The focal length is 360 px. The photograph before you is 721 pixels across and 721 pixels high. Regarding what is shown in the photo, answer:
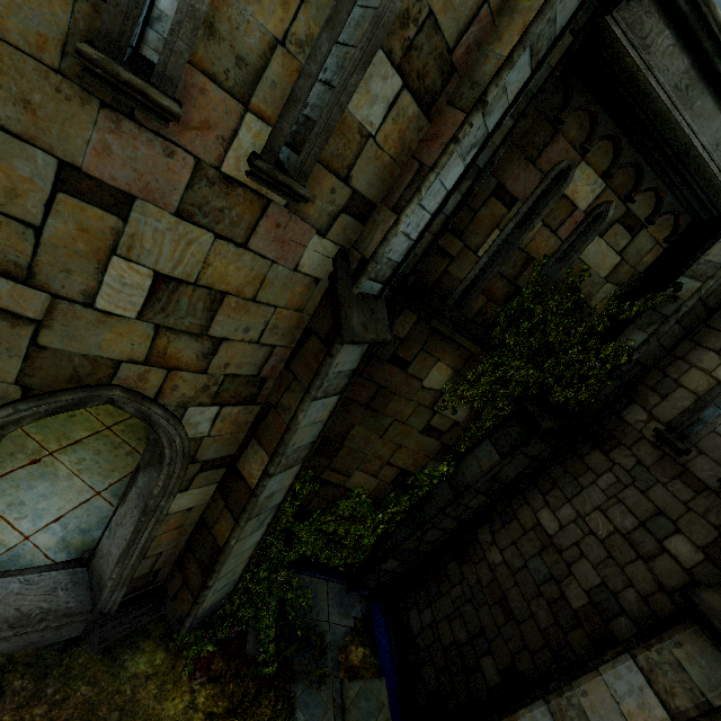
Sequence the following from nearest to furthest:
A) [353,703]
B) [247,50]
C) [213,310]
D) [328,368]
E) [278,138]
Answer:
[247,50]
[278,138]
[213,310]
[328,368]
[353,703]

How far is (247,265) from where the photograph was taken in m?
3.14

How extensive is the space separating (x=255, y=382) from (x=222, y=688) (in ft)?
15.1

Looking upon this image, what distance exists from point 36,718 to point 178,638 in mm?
1524

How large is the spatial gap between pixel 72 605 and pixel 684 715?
698cm

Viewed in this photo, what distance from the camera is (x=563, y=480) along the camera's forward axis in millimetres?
6016

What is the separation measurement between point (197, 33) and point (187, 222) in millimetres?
1112

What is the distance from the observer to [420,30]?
107 inches

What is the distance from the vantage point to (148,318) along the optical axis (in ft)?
9.66

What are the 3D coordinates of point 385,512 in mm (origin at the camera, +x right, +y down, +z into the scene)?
(502, 3000, 7137)

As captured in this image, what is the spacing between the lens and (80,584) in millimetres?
5004

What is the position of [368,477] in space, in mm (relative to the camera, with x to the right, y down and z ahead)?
(164, 2263, 6996)

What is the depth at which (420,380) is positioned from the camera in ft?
20.6

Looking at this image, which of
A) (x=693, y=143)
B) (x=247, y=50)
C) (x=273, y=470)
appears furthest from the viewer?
(x=693, y=143)

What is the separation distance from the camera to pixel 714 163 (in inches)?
201

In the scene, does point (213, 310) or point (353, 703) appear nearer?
point (213, 310)

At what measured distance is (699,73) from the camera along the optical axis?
4.59 metres

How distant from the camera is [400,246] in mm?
3875

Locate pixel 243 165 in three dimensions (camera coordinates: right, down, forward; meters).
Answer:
(-0.86, -1.44, 2.65)

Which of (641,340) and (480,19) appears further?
(641,340)

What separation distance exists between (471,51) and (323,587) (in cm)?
851

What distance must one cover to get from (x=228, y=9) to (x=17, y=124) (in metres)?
1.39

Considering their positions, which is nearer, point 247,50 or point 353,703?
point 247,50
